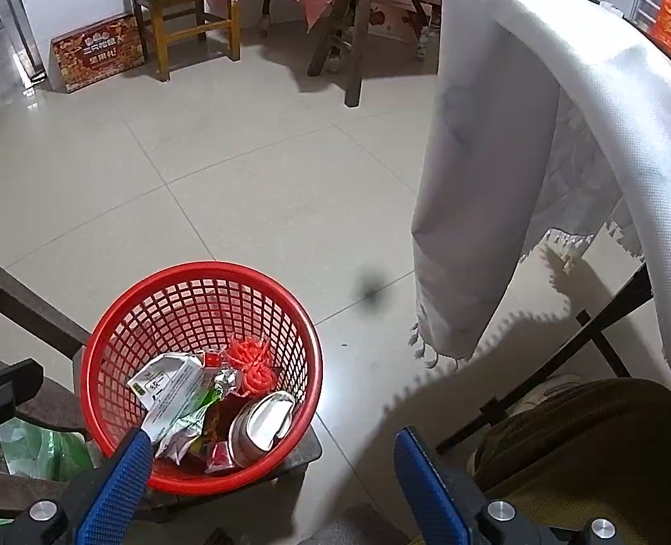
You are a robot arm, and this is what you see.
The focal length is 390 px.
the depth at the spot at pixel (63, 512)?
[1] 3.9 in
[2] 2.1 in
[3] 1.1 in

[2]

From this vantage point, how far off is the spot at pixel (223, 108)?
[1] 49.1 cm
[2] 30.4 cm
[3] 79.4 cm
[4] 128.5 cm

[4]

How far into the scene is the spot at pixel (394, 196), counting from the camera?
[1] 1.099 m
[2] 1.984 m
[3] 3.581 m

[1]

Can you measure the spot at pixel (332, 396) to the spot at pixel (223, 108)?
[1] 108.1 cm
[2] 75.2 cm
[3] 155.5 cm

[1]

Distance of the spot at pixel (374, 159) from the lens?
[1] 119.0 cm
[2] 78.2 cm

[1]

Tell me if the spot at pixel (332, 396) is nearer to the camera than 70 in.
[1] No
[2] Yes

[2]

